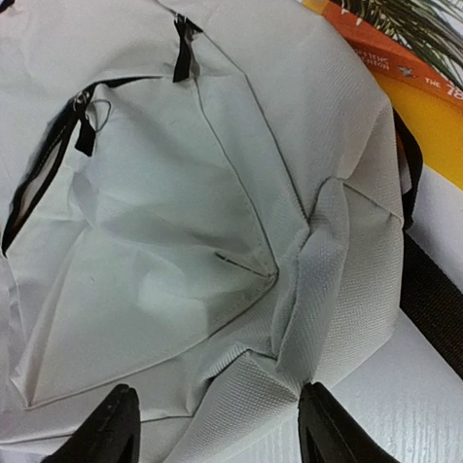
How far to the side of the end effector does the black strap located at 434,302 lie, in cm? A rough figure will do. Looks like 10 cm to the right.
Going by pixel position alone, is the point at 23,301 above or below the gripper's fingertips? The point at 23,301 appears above the gripper's fingertips in the picture.
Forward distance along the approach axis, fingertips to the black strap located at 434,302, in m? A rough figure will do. The black strap located at 434,302 is 0.04 m ahead.
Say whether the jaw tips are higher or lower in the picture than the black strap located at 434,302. In the picture, the jaw tips appear lower than the black strap located at 434,302.
